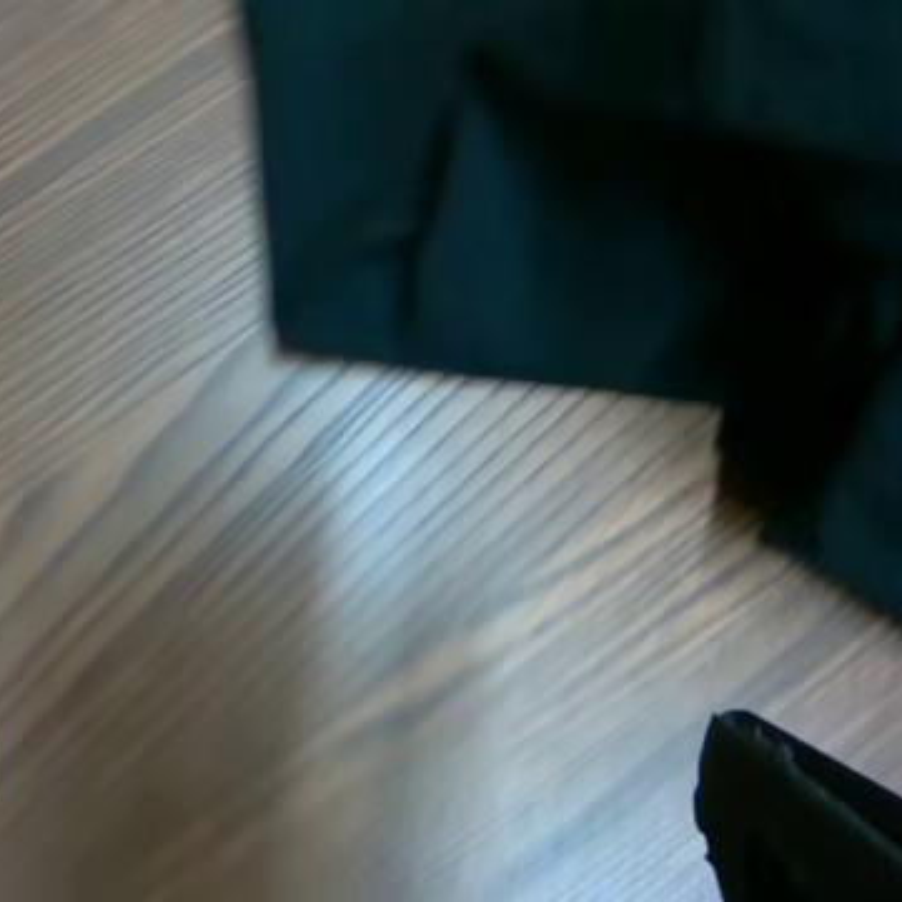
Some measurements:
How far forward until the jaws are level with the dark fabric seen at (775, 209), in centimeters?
~21.8 cm

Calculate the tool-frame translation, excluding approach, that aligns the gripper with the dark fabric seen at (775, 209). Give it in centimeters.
right by 14.9 cm and up by 2.5 cm

